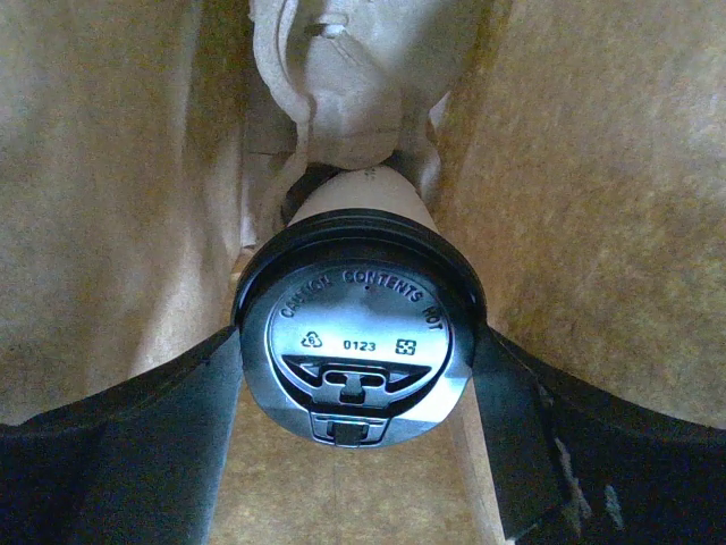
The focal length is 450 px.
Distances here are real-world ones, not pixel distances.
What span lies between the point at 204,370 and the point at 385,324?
0.161 ft

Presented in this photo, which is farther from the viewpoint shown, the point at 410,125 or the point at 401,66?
the point at 410,125

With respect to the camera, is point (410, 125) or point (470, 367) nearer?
point (470, 367)

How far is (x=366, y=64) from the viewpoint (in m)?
0.194

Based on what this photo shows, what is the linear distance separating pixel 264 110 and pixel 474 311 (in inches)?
6.23

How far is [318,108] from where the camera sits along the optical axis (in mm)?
198

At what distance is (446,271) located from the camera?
12.6cm

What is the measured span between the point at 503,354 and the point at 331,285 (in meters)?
0.048

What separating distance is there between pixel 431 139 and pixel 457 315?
15.0cm

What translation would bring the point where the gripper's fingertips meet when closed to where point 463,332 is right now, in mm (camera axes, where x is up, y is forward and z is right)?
(3, -19, 30)

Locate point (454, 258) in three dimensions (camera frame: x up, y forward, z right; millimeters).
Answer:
(6, 129, 26)

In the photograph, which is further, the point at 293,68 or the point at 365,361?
the point at 293,68

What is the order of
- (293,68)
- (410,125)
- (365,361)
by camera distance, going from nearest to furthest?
(365,361), (293,68), (410,125)

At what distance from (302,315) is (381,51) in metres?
0.139

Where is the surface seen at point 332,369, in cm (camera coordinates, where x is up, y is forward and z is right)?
(-2.1, 10.2, -0.7)

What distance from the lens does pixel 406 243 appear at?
4.85 inches

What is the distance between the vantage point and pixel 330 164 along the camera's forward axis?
202 millimetres

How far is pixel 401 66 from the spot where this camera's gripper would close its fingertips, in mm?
134

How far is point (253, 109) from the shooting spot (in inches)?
8.99

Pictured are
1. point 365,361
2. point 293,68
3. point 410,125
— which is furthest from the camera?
point 410,125

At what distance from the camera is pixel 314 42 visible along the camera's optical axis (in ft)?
0.624

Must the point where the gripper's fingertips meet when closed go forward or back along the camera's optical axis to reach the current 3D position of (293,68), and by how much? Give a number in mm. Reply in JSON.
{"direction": "forward", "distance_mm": 41}

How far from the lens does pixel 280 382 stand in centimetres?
13.3

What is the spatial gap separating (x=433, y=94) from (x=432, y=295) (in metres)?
0.145

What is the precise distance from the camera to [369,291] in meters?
0.122

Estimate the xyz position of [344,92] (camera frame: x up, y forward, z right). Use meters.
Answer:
(0.082, 0.196, -0.008)
